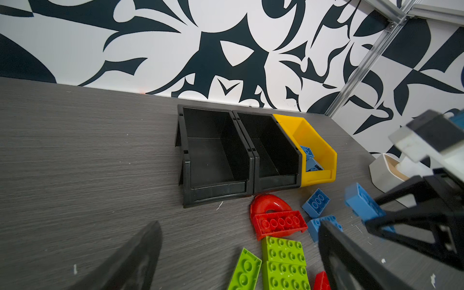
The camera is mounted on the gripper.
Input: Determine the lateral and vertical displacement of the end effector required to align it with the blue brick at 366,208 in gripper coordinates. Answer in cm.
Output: Right: 17.8 cm / down: 9.2 cm.
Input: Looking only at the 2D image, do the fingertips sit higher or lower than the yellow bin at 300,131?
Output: Lower.
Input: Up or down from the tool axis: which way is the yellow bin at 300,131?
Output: Down.
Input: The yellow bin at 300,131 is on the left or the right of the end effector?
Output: Right.
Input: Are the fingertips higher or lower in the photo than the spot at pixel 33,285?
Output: Higher.
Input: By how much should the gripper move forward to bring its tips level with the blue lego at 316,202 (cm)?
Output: 18.4 cm.
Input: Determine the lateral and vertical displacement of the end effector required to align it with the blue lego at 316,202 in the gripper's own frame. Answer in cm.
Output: Right: 16.9 cm / down: 17.6 cm.
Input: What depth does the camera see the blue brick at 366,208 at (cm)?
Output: 22.2 cm.
